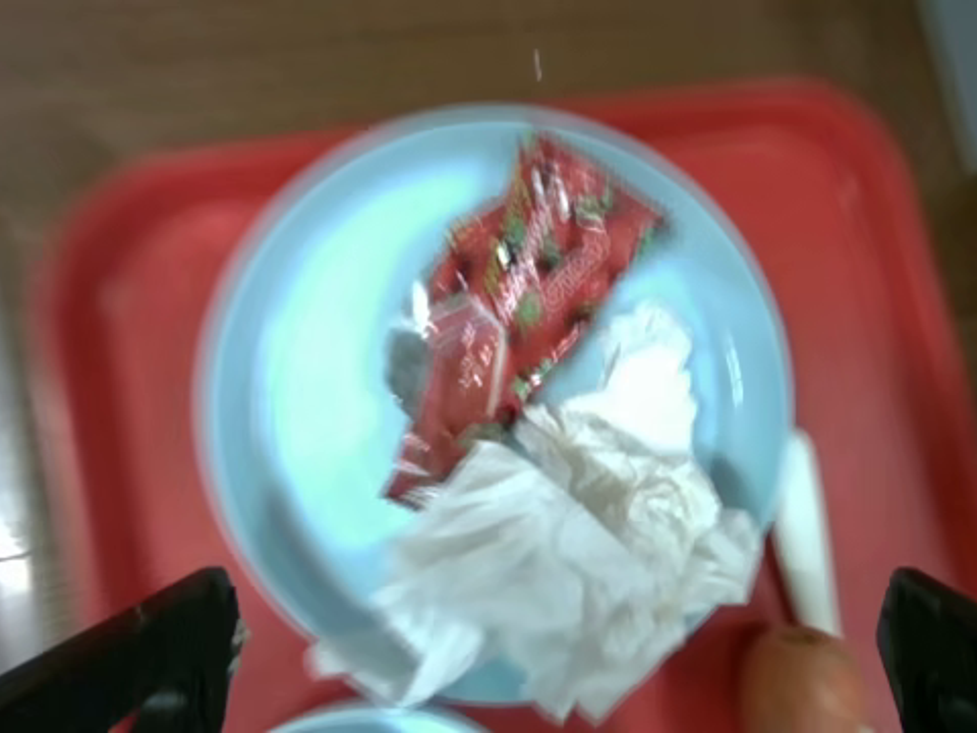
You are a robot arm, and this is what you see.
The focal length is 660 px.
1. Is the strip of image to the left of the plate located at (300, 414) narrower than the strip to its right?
yes
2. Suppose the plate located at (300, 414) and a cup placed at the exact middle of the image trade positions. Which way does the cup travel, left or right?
left
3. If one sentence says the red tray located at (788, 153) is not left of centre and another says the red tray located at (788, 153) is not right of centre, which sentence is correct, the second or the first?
the first
